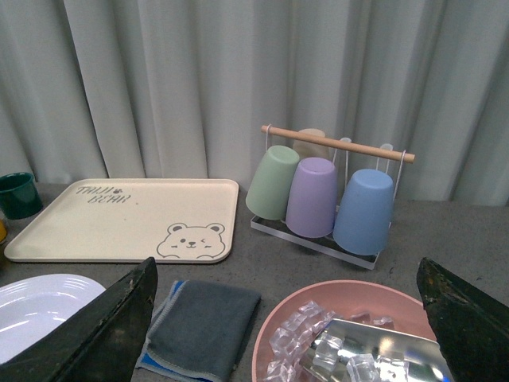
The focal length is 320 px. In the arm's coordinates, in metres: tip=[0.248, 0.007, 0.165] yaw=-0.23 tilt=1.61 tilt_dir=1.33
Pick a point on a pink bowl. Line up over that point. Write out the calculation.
Pink bowl: at (358, 285)
Where the gripper would land: below the image
Gap right in the image ≈ 0.099 m
Gap up in the image ≈ 0.177 m
Image right, in the arm's axes = (cos(yaw), sin(yaw)) = (cos(-0.23), sin(-0.23)) = (0.974, -0.228)
Image up, in the arm's axes = (-sin(yaw), cos(yaw)) = (0.228, 0.974)
Move = gap right × image right + gap up × image up = 0.099 × (0.974, -0.228) + 0.177 × (0.228, 0.974) = (0.137, 0.150) m
Goal = tip + move = (0.248, 0.007) + (0.137, 0.150) = (0.385, 0.157) m
Length of the move = √(0.137² + 0.150²) = 0.203 m
Lined up before the move (within 0.02 m)? 0.203 ≥ 0.02, so no
